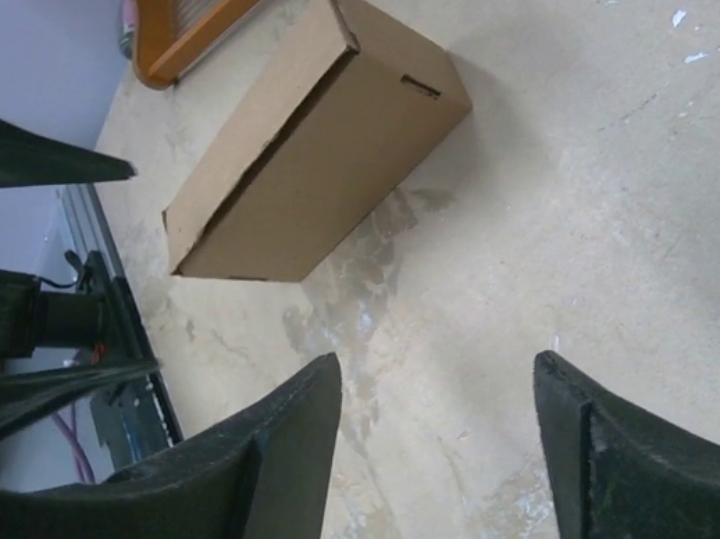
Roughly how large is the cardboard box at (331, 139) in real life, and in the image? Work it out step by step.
Real span ≈ 18.6 cm
Edge pixels: (235, 278), (408, 28)
Span in pixels = √((408 − 235)² + (278 − 28)²) = 304 px
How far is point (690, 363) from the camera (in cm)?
22.3
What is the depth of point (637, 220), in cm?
24.3
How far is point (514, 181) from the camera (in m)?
0.288
